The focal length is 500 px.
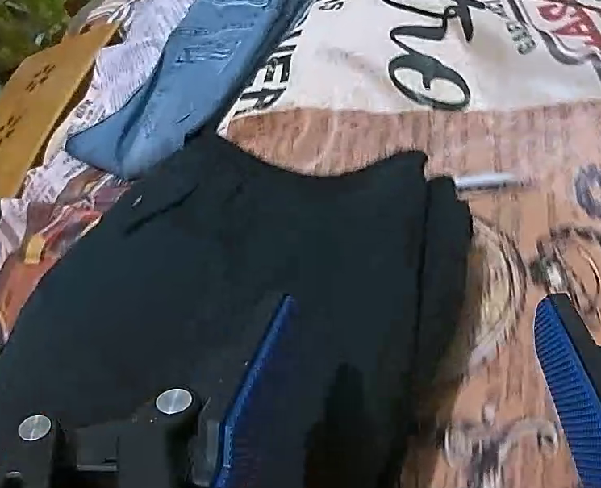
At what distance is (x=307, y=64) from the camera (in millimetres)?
371

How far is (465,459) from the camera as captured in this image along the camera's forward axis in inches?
6.77

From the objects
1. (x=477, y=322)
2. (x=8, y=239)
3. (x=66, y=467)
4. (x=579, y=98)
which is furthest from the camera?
(x=8, y=239)

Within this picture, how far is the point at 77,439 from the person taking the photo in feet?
0.261

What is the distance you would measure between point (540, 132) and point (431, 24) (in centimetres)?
12.5

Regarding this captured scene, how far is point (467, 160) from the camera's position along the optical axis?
303 mm

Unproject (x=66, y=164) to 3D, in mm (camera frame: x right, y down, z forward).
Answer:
(-281, -84, 540)

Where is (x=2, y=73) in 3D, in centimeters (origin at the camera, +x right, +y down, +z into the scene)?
(-121.8, -60.2, 164.0)

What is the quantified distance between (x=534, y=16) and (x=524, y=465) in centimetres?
31.4

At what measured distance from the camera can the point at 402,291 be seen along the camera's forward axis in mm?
206

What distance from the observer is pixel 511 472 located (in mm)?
163

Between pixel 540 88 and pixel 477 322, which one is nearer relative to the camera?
pixel 477 322

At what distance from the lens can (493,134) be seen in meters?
0.300

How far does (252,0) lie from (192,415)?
55.5 centimetres

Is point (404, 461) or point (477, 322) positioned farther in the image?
point (477, 322)

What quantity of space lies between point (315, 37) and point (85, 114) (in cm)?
37.1

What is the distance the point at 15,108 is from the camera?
2.656 feet

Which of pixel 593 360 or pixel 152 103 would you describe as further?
pixel 152 103

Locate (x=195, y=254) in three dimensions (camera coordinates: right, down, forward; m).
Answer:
(-0.055, 0.006, 0.256)

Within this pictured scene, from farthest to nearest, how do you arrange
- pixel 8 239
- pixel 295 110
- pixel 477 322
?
pixel 8 239, pixel 295 110, pixel 477 322

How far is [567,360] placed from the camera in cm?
8.7

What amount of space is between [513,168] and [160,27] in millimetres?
540

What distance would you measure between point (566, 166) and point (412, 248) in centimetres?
13.0
